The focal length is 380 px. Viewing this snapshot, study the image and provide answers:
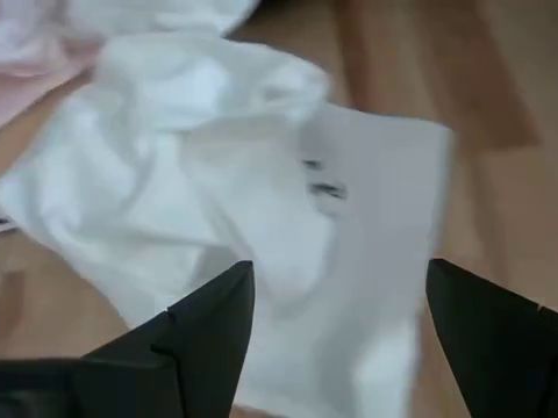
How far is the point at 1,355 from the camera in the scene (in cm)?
17.7

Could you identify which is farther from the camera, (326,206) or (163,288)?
(326,206)

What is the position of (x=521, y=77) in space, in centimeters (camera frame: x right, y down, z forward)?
(13.2, -7.2, 19.3)

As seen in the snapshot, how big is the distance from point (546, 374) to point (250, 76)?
16.7 cm

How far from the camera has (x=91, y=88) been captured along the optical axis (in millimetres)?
200

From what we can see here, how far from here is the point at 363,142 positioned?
0.193 m

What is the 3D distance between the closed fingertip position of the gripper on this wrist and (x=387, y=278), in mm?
62

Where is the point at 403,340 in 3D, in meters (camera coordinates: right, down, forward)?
(0.051, 0.054, 0.149)

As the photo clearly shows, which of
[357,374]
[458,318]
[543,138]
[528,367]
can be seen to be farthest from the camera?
[543,138]

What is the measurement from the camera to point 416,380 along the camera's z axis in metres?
0.144

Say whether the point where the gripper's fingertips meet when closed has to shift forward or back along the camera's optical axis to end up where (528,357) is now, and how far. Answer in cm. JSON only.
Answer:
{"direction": "back", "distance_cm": 4.7}

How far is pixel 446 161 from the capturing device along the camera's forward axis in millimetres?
180

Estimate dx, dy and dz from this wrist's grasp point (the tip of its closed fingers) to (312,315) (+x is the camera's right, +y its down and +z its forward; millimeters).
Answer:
(-5, 27, 53)

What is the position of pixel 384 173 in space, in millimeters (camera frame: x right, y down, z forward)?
(52, -18, 183)

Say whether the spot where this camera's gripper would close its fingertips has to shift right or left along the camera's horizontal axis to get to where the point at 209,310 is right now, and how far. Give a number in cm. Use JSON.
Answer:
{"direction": "left", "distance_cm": 3.3}

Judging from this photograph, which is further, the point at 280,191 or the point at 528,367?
the point at 280,191

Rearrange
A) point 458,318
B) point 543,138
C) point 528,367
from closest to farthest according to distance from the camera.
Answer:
point 528,367, point 458,318, point 543,138

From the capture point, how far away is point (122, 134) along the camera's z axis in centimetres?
17.2

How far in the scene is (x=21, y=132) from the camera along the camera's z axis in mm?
235

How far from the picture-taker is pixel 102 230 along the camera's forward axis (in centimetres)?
15.9

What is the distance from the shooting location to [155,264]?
0.154 m

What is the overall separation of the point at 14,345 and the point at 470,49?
0.277 meters

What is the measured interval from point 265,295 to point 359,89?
0.127m

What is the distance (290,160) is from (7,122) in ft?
0.617

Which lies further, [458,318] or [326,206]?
[326,206]

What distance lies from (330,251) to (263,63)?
0.311ft

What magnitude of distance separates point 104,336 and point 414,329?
134mm
